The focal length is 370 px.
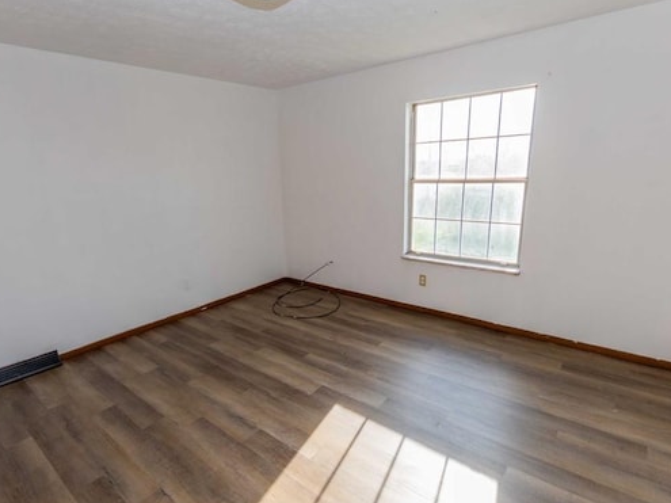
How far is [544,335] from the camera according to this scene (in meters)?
3.20

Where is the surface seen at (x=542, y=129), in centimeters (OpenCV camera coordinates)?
(156, -92, 294)

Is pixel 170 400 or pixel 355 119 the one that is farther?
pixel 355 119

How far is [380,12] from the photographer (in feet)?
7.51

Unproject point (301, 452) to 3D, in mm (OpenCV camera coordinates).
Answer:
(-194, 1117, 2002)

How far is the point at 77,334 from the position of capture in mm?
3018

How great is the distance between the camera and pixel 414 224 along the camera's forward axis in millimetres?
3867

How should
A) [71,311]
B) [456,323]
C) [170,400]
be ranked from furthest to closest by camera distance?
1. [456,323]
2. [71,311]
3. [170,400]

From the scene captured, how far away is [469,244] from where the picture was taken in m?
3.55

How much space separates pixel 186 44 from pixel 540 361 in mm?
3534

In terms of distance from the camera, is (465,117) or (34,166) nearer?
(34,166)

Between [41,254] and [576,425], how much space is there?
3.88 metres

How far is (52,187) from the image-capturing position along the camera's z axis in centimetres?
275

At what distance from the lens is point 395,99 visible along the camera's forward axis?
141 inches

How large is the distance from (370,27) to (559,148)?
1651 mm

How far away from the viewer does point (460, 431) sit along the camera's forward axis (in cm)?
216

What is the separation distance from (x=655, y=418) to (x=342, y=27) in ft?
10.1

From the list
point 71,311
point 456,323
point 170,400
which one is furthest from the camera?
point 456,323

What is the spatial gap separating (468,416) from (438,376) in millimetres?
442

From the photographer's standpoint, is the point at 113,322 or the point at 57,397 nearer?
the point at 57,397

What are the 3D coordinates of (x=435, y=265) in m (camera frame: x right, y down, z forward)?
(0.96, 0.14, 3.65)

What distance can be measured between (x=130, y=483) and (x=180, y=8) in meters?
2.58

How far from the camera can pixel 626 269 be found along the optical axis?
2.80 metres
